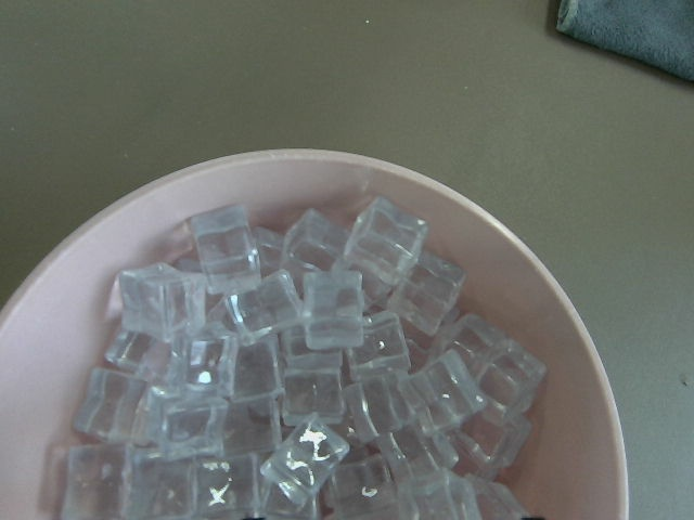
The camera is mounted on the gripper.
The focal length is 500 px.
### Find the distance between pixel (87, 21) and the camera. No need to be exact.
Approximately 0.27 m.

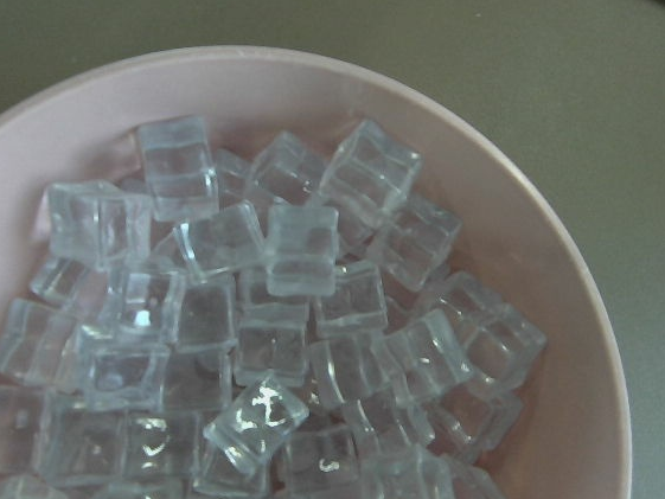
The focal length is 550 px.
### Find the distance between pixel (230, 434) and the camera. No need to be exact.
Approximately 0.17 m.

